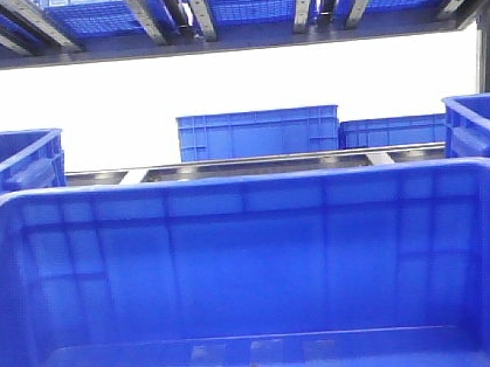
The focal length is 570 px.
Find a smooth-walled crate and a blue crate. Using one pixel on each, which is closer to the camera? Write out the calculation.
Smooth-walled crate: pixel (427, 304), depth ≈ 53.8 cm
Blue crate: pixel (290, 130), depth ≈ 155.7 cm
Compare the depths: 53.8 < 155.7
Closer: smooth-walled crate
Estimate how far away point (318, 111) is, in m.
1.56
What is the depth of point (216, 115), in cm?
155.9
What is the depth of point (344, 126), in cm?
186.4
